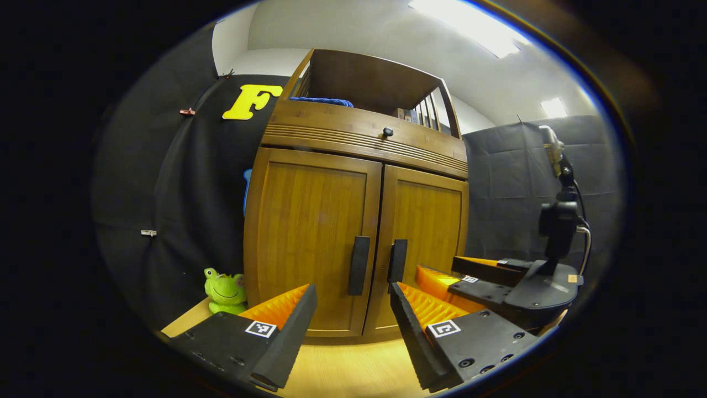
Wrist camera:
the point at <494, 243> distance from viewpoint (mm) ... 886
depth to the green frog toy @ <224, 289> (mm) ... 343
camera range to the point at <327, 242> (mm) ... 353
the point at <485, 140> camera range (mm) ... 1019
distance from camera to the blue cloth @ <325, 100> (mm) ... 418
depth at the point at <467, 228> (mm) ... 430
